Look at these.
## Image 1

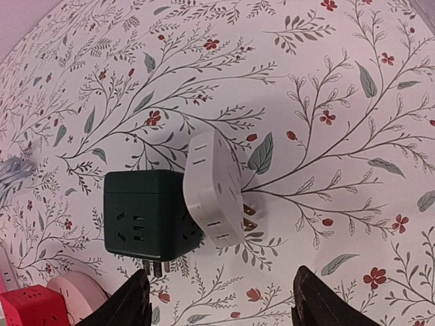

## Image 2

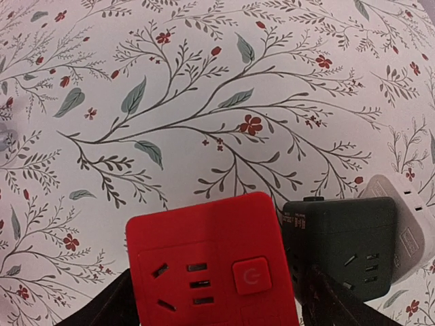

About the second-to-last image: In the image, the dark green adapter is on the left.
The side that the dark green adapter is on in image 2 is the right.
